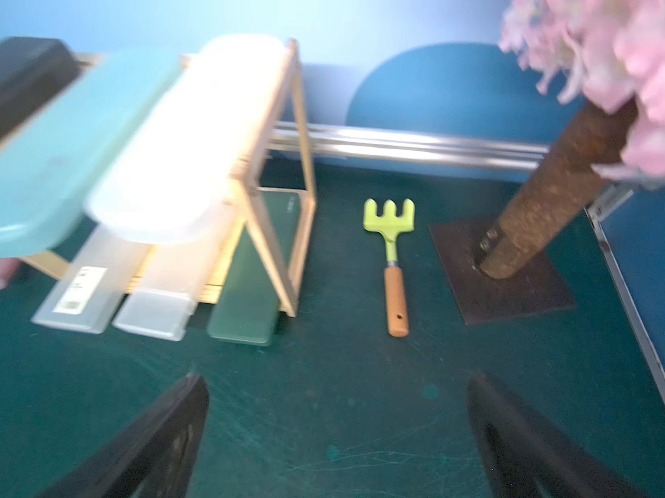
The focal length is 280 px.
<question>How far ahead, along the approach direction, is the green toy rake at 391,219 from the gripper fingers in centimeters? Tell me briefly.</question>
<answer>Close to 32.7 centimetres.</answer>
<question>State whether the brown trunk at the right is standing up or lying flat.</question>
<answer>Standing up</answer>
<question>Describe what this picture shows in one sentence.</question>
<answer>A small green fork-like tool with a wooden handle lies on a dark green surface between a wooden rack of plastic cases and an artificial tree with pink blossoms, with dark gripper fingers at the bottom edge.</answer>
